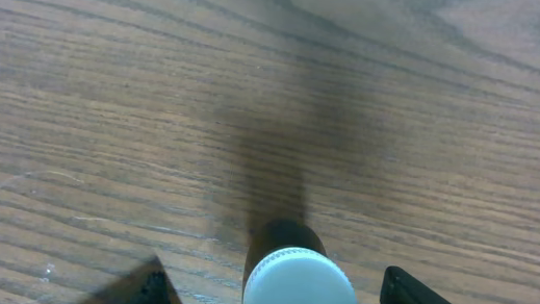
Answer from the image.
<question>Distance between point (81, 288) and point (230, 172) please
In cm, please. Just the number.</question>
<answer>10.6</answer>
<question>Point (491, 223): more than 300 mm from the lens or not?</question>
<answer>no</answer>
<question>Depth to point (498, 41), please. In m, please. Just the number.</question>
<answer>0.235</answer>
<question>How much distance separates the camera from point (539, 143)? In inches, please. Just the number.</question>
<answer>8.5</answer>
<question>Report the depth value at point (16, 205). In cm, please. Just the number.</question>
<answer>19.4</answer>
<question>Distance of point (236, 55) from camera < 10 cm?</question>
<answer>no</answer>
